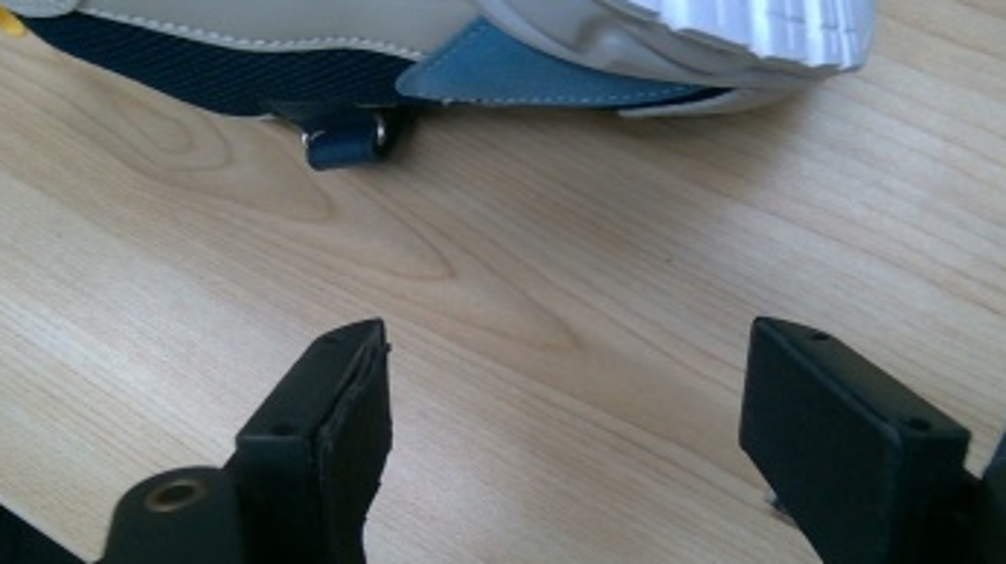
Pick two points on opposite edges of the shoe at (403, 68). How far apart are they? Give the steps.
True size ≈ 15.8 cm
Edge pixels: (109, 68), (856, 68)
Size in pixels = 856 - 109 = 747 px
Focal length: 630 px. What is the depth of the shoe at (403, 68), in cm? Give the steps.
Distance = focal length * true size / size in pixels = 630 * 15.8 / 747 = 13.3 cm
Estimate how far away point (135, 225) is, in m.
0.185
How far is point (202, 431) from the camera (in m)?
0.174
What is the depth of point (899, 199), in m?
0.163
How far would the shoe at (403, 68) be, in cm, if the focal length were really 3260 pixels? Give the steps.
Distance = focal length * true size / size in pixels = 3260 * 15.8 / 747 = 69.0 cm
